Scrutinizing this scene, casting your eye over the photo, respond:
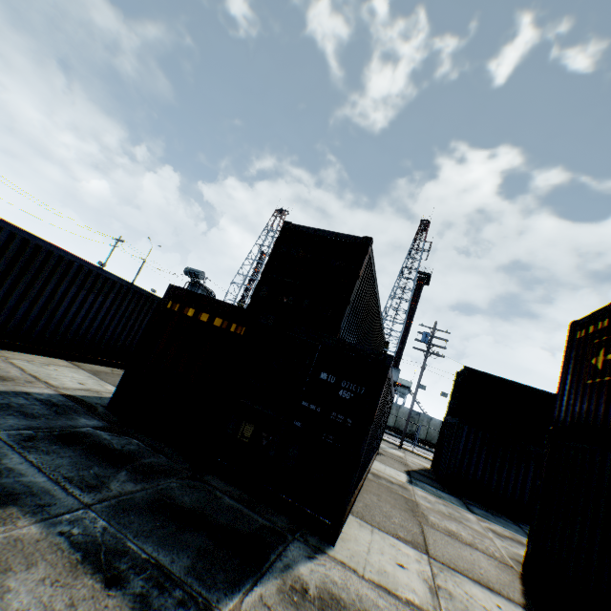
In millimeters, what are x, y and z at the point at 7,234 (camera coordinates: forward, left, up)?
(7398, 7225, 1722)

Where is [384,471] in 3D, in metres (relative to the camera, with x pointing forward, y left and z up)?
(11.68, -3.01, -6.33)

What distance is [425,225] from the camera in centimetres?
5450

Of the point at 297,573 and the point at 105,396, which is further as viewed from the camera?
the point at 105,396

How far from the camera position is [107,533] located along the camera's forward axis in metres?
3.06

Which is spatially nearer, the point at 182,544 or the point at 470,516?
the point at 182,544

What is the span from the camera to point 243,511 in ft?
14.9

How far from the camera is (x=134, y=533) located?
3.21 metres

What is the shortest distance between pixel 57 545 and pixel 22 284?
25.7 ft

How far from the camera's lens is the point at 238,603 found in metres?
2.83

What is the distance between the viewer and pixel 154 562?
9.58ft

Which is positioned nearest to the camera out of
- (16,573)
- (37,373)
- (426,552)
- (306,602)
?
(16,573)

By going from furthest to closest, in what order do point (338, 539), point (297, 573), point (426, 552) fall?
point (426, 552) > point (338, 539) > point (297, 573)

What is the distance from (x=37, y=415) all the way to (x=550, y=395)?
20233 millimetres

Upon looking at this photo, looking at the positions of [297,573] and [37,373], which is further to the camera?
[37,373]

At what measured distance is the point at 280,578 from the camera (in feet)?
11.2

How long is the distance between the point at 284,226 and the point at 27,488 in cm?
726

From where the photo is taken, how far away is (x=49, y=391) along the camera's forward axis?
246 inches

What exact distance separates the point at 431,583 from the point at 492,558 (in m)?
3.33

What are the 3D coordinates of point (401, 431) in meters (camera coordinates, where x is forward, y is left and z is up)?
(36.84, -11.57, -15.26)

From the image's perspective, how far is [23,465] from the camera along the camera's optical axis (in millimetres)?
3600

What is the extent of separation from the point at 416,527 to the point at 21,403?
8184 mm

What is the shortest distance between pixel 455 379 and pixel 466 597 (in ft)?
52.1
